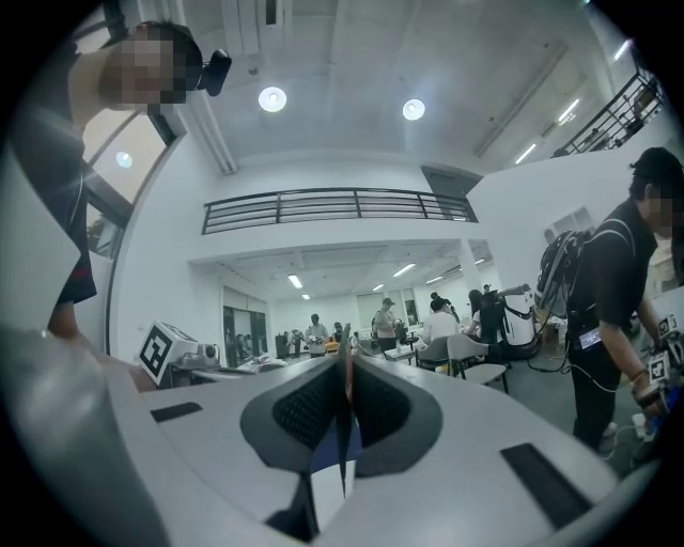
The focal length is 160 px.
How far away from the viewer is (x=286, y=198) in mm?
3196

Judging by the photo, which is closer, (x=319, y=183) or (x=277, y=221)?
(x=277, y=221)

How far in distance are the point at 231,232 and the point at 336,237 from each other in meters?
1.975

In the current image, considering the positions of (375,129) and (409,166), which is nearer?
(375,129)

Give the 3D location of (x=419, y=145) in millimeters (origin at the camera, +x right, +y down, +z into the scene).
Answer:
(2410, -4198, 4102)

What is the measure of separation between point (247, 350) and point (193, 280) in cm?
326.7

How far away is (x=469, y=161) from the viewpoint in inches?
181.77

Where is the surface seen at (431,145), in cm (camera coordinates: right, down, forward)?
(291.5, -438.9, 418.6)

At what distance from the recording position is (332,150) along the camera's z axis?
12.415 feet

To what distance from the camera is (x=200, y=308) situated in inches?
103.73

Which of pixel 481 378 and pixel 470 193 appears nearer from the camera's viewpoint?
pixel 481 378

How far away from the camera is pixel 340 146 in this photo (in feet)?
12.333

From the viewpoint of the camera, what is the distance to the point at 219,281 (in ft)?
11.296

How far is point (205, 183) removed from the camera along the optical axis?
282.1cm

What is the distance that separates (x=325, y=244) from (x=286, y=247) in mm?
674

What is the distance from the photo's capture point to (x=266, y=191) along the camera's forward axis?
3.358m

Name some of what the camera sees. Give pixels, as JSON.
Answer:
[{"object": "tea bag", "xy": [345, 377]}]

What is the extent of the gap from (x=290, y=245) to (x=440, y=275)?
301.17 inches
